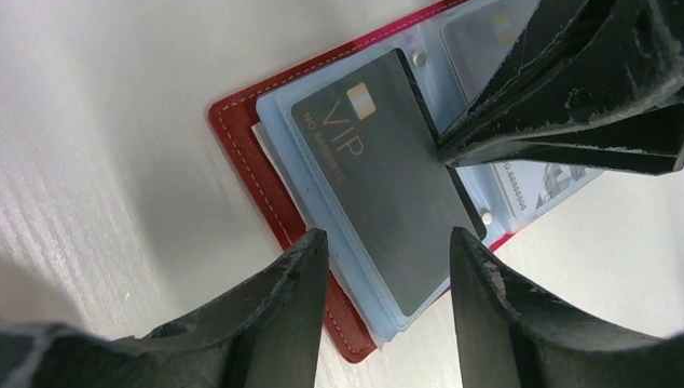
The pale card seen at 544,185 is how far from the camera?
7.7 inches
Report the point-to-point distance between the pale card seen at 544,185 and the black card seen at 382,179.
3.0 inches
Roughly how far is point 68,155 from point 103,151 in the actual scene?
0.3 inches
